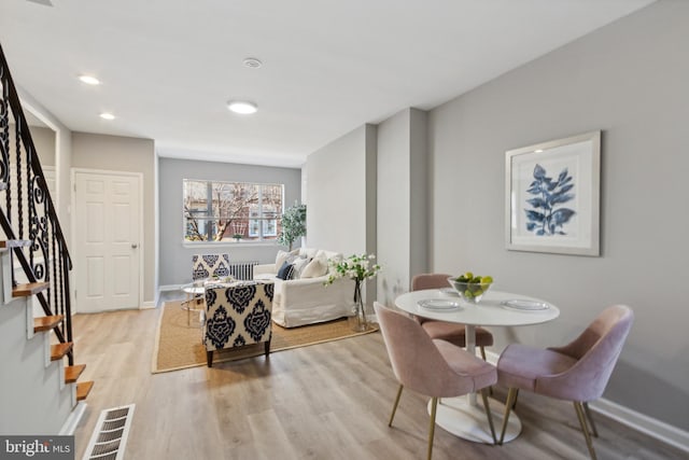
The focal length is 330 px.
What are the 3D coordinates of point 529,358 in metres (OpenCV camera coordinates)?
(1.13, 0.78, 1.99)

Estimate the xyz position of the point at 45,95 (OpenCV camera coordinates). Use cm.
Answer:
(-309, -139, 337)

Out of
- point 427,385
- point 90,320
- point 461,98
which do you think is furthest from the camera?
point 90,320

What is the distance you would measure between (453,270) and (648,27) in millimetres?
2320

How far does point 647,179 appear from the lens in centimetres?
202

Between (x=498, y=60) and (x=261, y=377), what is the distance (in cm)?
329

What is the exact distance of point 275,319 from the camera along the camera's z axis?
14.0ft

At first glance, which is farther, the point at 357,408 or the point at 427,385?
the point at 357,408

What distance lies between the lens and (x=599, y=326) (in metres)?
1.97

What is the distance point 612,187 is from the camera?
219 centimetres

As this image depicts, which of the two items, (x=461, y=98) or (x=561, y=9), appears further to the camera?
(x=461, y=98)

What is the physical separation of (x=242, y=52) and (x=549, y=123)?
2456 mm

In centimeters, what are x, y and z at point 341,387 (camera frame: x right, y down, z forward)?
(-2, 125, 259)

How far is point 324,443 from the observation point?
1.93 m

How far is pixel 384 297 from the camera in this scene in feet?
13.7

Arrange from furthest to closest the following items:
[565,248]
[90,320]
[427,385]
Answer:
[90,320]
[565,248]
[427,385]

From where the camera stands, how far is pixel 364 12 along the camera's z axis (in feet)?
6.74

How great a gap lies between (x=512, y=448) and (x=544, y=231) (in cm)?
156

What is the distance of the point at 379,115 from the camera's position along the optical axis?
13.1ft

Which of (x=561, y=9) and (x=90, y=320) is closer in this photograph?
(x=561, y=9)

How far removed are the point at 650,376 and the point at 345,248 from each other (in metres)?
3.45

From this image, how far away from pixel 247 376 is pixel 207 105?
111 inches

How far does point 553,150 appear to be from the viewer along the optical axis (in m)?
2.50
